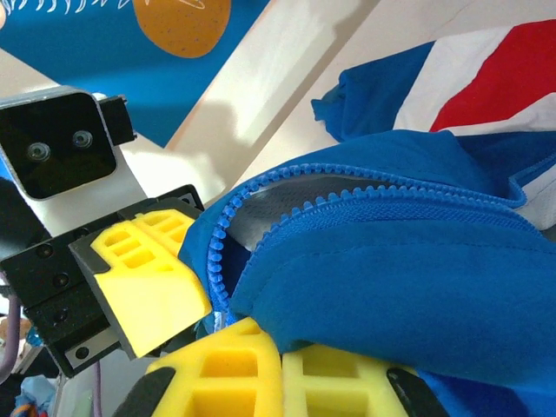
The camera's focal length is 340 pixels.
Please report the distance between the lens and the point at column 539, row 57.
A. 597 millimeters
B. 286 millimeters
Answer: B. 286 millimeters
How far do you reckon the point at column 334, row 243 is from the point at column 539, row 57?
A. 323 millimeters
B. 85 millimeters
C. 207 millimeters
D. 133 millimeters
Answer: A. 323 millimeters
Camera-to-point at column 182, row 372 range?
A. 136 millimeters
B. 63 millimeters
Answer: B. 63 millimeters
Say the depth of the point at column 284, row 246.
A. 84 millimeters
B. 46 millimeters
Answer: A. 84 millimeters
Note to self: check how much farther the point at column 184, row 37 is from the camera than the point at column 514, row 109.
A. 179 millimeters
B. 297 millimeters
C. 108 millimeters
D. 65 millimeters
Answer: B. 297 millimeters
